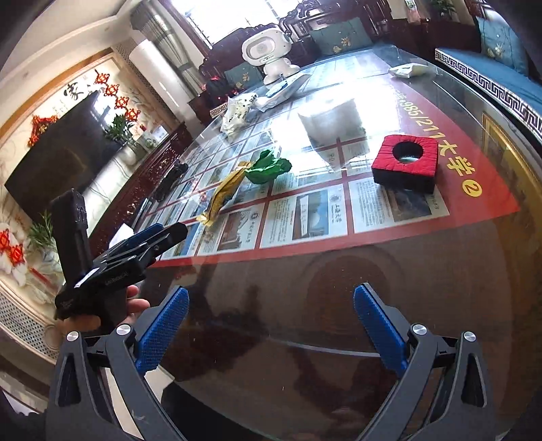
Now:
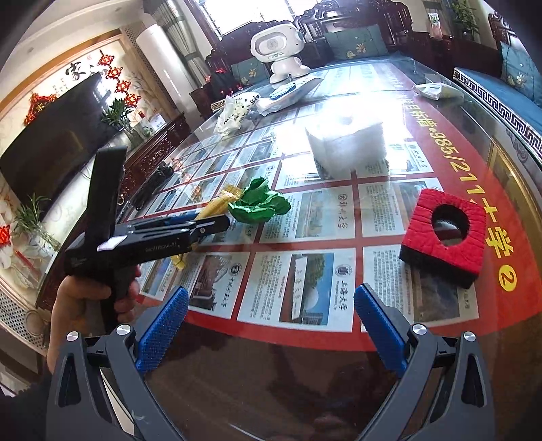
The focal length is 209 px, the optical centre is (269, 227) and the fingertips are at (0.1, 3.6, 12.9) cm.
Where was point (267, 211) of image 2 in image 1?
[275, 167]
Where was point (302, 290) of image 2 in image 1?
[307, 216]
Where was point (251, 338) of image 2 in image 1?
[273, 257]
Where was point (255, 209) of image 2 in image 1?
[266, 167]
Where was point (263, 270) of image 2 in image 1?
[276, 210]
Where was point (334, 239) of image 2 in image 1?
[327, 181]
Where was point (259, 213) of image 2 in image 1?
[270, 170]
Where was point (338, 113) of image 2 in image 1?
[324, 99]
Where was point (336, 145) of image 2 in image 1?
[321, 119]
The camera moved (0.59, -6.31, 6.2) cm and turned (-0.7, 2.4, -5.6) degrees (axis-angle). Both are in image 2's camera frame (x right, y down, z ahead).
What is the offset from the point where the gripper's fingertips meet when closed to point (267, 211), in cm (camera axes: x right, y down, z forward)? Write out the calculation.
Match in image 1: (275, 167)
Lens distortion: small
Without the rotation = (275, 167) rotated by (0.7, -2.4, 5.6) degrees = (272, 165)
Disparity in y = 165 - 211 = -46 px
Pixels from centre = 165 - 227 = -62 px
Depth = (focal length * move down - pixels from centre * move ahead) / disparity = (209 * (-6.31) - (-62) * 6.2) / (-46) = (-1318.79 - (-384.4)) / (-46) = -934.39 / (-46) = 20.3 cm
Right of the camera = (x - centre x) * depth / focal length = (267 - 269) * 20.3 / 209 = -0.2 cm
Down from the camera = (y - centre y) * depth / focal length = (211 - 227) * 20.3 / 209 = -1.6 cm
From the fingertips = (right, down, depth) - fingertips = (-0.2, -1.6, 20.3) - (0.1, 3.6, 12.9) = (-0.3, -5.2, 7.4) cm
Would closing now pinch that exact spot? no
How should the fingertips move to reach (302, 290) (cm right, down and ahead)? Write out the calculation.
Match in image 1: (307, 216)
Lens distortion: small
Without the rotation = (307, 216) rotated by (0.7, -2.4, 5.6) degrees = (299, 217)
Disparity in y = 217 - 290 = -73 px
Pixels from centre = 217 - 227 = -10 px
Depth = (focal length * move down - pixels from centre * move ahead) / disparity = (209 * (-6.31) - (-10) * 6.2) / (-73) = (-1318.79 - (-62)) / (-73) = -1256.79 / (-73) = 17.2 cm
Right of the camera ≈ 2.8 cm
Down from the camera ≈ 5.5 cm
From the fingertips = (right, down, depth) - fingertips = (2.8, 5.5, 17.2) - (0.1, 3.6, 12.9) = (2.7, 1.9, 4.3) cm
Would closing now pinch that exact spot? no
